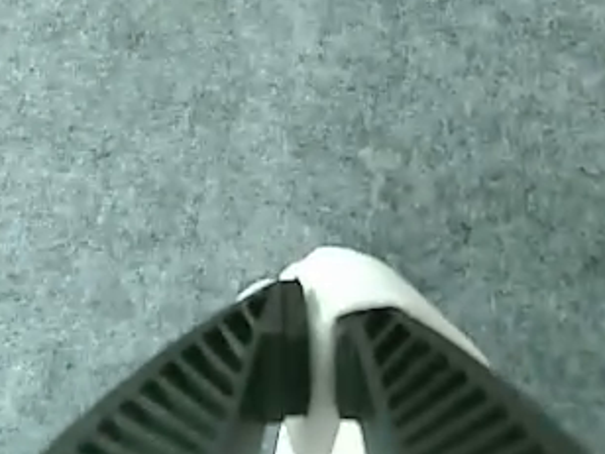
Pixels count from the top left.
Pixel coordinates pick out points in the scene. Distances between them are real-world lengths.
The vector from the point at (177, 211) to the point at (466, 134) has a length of 8.4 cm.
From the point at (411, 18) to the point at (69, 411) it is 14.4 cm.
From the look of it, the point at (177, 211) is 25.1 cm from the camera.
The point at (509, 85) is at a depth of 24.8 cm.
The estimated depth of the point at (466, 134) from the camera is 24.6 cm.
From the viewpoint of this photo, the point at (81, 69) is 26.5 cm away.
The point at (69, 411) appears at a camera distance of 24.1 cm.
